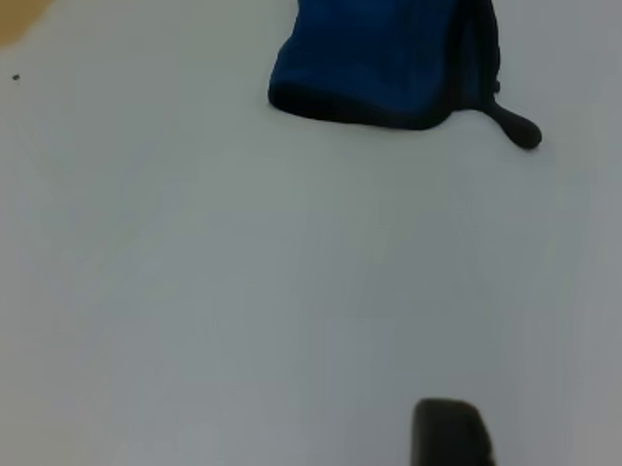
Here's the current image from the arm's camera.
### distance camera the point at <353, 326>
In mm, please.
510 mm.

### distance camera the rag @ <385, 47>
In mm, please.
593 mm.

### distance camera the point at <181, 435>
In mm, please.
479 mm.

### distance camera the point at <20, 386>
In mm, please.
488 mm.

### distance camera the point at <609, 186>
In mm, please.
559 mm.

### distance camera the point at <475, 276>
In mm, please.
528 mm.

